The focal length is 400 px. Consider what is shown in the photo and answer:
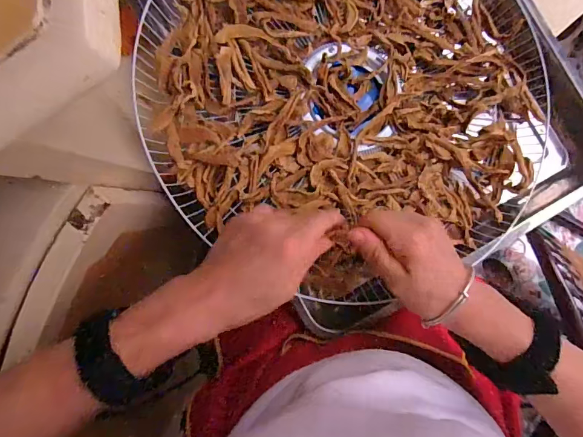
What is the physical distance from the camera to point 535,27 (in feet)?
1.329

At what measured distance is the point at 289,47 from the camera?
0.425 m

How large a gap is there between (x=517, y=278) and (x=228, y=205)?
2.476 ft

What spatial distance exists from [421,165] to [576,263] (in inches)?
17.50

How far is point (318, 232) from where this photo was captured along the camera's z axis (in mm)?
312

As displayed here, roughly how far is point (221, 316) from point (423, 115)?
0.312 meters

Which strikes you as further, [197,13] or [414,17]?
[414,17]

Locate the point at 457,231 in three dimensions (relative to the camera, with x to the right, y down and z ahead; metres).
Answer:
(0.184, 0.013, 0.428)

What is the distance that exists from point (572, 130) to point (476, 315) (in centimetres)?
28.0

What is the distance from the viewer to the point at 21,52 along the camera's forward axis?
161 millimetres

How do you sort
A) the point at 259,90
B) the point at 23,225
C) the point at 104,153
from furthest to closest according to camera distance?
the point at 259,90, the point at 104,153, the point at 23,225

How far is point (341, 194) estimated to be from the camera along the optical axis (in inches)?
16.62

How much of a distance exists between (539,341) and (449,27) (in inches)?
13.99

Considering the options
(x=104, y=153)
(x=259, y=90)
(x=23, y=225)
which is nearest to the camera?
(x=23, y=225)

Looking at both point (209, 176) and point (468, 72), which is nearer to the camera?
point (209, 176)

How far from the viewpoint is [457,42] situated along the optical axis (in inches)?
17.75

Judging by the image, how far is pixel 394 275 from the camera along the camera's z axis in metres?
0.298

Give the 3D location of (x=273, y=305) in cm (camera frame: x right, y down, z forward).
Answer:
(-1.1, 6.1, 29.9)

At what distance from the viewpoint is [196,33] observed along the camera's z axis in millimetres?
402

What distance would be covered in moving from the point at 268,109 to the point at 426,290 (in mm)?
240

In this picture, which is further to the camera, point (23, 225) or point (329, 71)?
point (329, 71)

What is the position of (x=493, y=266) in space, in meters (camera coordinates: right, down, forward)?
(0.459, 0.107, 0.883)

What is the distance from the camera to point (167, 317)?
281 mm
